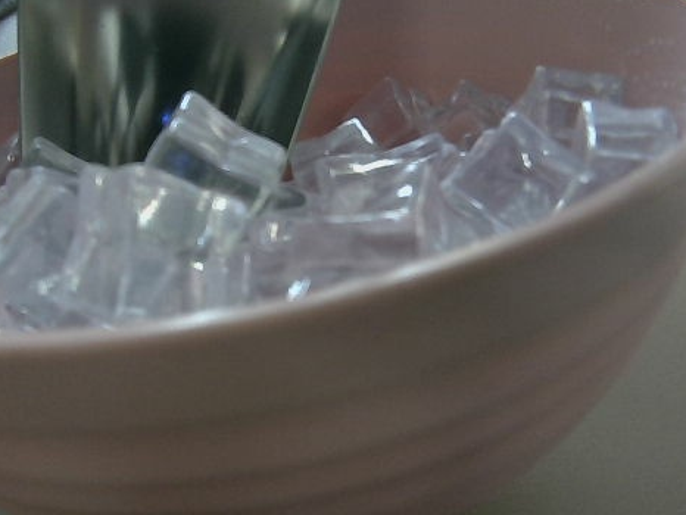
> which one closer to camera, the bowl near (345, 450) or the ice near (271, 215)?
the bowl
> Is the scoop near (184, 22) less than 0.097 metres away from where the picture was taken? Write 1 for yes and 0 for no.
0
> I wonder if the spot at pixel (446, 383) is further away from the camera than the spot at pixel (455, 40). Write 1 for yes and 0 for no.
0
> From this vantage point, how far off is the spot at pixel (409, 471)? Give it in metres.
0.108 metres
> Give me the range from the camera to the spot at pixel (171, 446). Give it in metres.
0.092 metres
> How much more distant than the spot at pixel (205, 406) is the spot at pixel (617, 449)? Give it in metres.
0.122 metres
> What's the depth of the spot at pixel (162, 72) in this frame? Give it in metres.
0.189 metres
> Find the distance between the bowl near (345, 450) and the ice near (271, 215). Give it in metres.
0.054 metres
